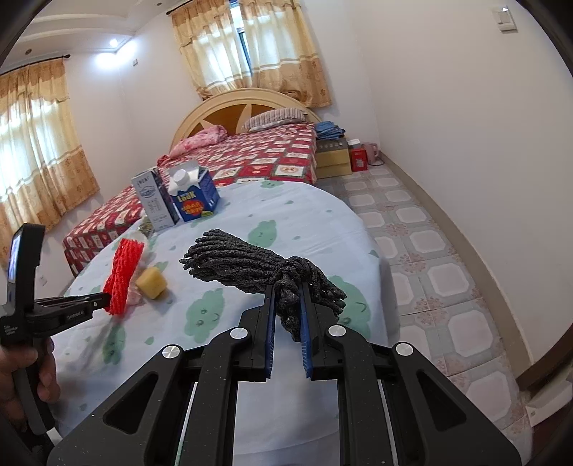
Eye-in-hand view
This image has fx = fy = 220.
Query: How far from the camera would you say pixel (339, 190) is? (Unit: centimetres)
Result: 188.6 centimetres
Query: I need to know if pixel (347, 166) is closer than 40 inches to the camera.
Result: no
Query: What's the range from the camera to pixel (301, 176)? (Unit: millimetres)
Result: 626 millimetres
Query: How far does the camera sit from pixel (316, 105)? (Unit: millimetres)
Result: 2097 millimetres
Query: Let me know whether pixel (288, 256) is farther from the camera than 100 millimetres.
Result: yes
